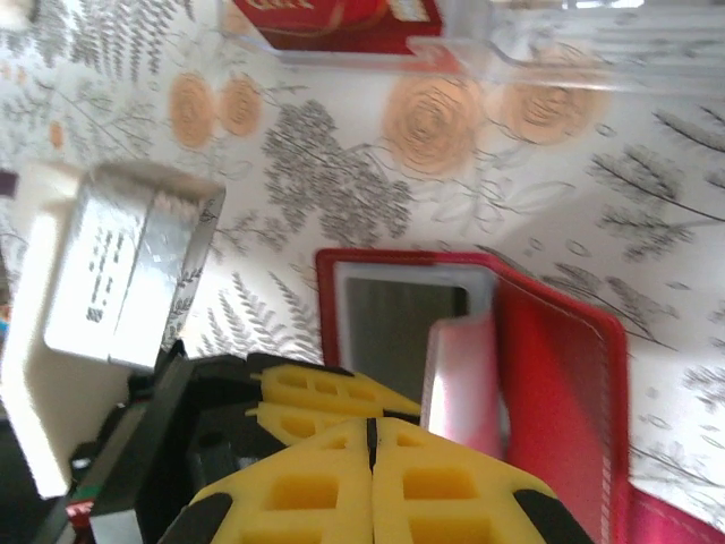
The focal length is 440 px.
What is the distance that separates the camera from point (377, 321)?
0.589ft

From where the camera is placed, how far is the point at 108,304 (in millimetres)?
95

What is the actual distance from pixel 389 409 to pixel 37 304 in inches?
3.96

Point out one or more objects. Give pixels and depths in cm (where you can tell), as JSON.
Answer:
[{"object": "red printed packet", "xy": [340, 23], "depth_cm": 15.2}, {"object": "clear plastic tray", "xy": [566, 51]}, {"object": "flat page", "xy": [402, 323], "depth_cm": 17.2}]

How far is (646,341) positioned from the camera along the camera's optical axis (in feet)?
0.450

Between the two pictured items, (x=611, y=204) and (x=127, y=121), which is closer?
(x=611, y=204)

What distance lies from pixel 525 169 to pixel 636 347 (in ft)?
0.220

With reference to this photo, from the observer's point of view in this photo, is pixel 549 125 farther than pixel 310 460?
Yes

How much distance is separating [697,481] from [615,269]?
7.1 centimetres

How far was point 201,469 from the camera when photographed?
10.5 centimetres

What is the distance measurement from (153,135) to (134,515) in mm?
239

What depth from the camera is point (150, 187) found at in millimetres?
91

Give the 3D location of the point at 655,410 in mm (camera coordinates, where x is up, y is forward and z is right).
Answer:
(-44, 140, 92)

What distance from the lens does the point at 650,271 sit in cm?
13.3

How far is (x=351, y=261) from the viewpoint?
7.32 inches

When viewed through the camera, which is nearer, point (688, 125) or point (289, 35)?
point (688, 125)

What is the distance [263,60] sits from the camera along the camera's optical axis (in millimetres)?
204

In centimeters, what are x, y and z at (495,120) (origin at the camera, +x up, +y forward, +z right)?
(5.1, 15.0, 4.4)
